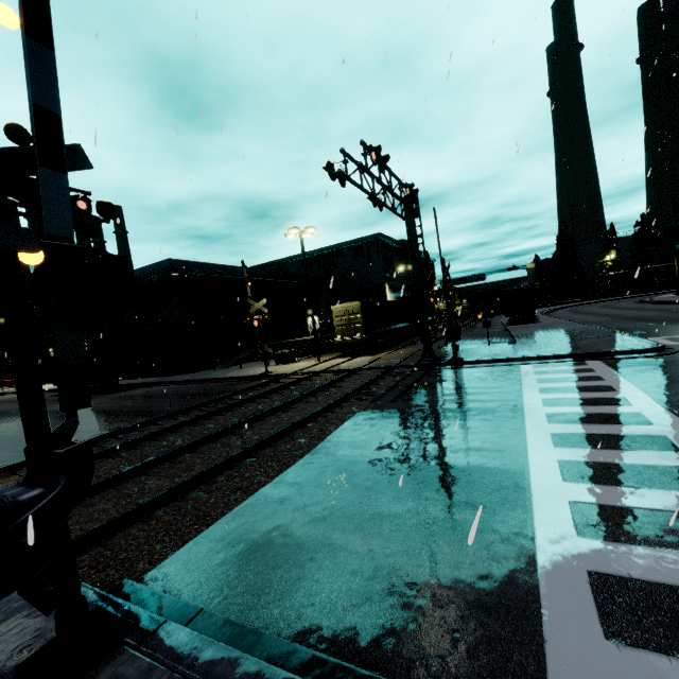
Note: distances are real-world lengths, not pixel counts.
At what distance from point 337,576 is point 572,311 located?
54.3 m

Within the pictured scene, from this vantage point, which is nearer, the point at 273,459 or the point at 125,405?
the point at 273,459

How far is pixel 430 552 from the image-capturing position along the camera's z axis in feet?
13.9

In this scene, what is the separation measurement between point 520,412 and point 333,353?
2405cm

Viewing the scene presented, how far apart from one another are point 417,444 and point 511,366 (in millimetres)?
9392

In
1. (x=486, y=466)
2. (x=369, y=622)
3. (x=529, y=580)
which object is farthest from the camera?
(x=486, y=466)

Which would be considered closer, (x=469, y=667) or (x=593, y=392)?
(x=469, y=667)

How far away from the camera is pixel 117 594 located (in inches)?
163

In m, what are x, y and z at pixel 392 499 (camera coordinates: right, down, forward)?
(0.86, 2.62, 5.56)

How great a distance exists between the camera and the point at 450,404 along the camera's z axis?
10469 millimetres

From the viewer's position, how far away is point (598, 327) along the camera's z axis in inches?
878

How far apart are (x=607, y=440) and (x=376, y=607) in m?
5.73

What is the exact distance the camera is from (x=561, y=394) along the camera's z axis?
392 inches

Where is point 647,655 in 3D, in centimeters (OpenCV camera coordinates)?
(247, 253, 272)

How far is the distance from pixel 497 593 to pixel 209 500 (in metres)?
4.82

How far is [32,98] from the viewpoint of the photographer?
3283 millimetres

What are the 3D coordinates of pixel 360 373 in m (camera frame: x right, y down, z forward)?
(1.09, 1.82, 17.95)

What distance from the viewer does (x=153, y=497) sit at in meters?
6.02

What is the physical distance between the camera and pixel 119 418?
15.8m

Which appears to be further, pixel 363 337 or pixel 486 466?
pixel 363 337

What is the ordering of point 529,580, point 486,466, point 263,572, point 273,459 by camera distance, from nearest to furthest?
point 529,580, point 263,572, point 486,466, point 273,459

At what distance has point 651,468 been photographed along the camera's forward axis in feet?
17.7

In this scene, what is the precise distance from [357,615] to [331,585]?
53 cm
